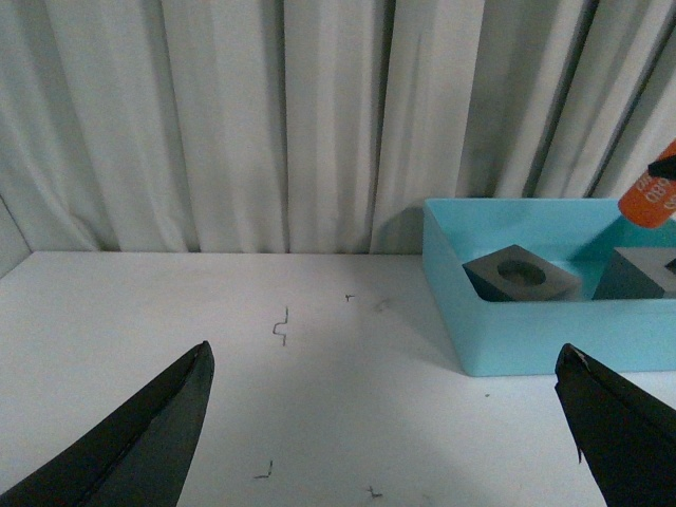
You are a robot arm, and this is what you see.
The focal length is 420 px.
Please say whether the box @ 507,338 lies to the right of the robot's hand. Yes
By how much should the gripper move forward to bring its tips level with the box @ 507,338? Approximately 0.231 m
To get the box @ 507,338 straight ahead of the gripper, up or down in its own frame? Down
